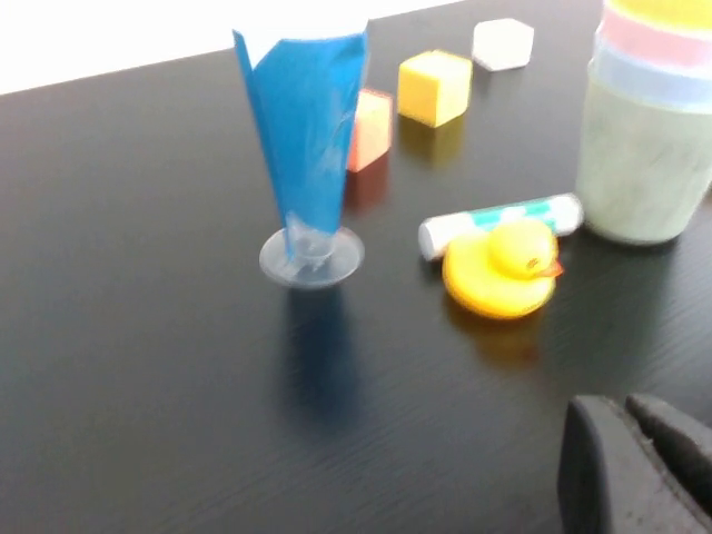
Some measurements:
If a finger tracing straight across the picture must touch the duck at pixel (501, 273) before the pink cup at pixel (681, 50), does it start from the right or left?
left
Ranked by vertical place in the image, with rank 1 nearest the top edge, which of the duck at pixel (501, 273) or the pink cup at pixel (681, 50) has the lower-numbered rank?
the pink cup
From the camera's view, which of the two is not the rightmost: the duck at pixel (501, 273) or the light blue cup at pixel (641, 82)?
the duck
